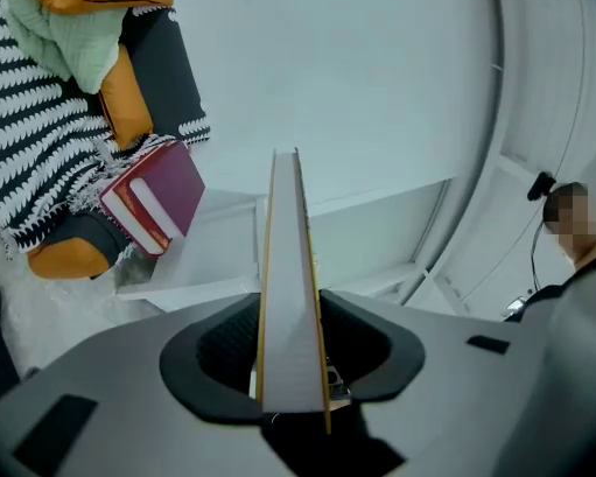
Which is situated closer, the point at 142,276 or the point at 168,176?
the point at 168,176

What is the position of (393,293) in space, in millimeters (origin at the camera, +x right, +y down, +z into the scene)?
(1713, 1024, 2990)

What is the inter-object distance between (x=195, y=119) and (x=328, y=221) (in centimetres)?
109.2

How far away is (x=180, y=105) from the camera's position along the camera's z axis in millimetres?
476

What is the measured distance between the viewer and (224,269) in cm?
68.2

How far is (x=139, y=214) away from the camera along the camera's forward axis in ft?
0.854

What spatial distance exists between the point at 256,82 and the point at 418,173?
116.9 centimetres

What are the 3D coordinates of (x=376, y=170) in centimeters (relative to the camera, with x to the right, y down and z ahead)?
(48.3, -40.1, 97.9)

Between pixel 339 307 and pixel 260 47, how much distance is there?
0.873 metres

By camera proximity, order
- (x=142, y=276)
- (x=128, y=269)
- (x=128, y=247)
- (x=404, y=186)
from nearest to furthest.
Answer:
(x=128, y=247), (x=128, y=269), (x=142, y=276), (x=404, y=186)

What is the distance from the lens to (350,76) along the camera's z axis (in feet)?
1.925

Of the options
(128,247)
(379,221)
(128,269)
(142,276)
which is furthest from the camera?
(379,221)

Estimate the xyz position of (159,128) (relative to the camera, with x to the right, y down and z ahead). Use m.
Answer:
(-0.541, -0.408, 0.487)

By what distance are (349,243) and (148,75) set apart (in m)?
1.757

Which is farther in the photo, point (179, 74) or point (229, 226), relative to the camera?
point (229, 226)

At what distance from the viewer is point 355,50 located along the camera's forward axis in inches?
19.79

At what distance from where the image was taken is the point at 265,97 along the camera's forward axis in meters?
0.597

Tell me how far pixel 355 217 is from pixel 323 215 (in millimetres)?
296

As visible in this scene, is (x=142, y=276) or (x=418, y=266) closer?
(x=142, y=276)

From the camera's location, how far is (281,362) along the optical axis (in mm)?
93

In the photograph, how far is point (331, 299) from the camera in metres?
0.103

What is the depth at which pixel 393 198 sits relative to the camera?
4.452 ft

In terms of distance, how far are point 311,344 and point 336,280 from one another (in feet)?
7.013
